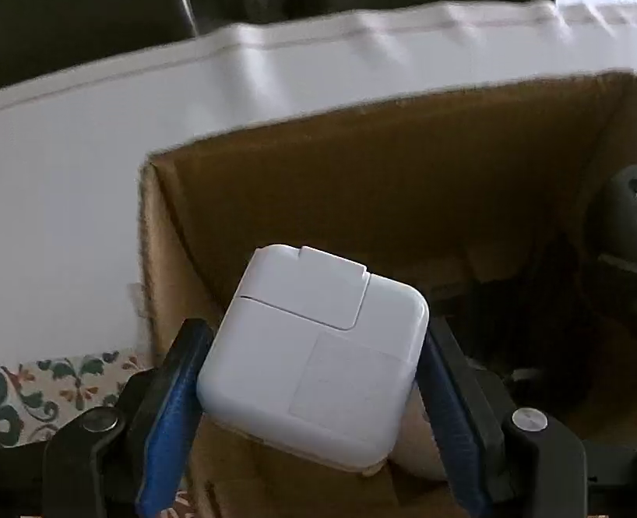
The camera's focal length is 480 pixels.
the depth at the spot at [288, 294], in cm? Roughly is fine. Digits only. 10
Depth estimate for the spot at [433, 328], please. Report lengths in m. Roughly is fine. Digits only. 0.11
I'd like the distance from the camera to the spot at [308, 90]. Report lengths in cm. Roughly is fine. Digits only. 39
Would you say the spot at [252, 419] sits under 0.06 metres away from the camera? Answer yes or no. no
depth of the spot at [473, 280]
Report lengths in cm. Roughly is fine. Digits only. 28
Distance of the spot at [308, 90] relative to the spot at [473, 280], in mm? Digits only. 217
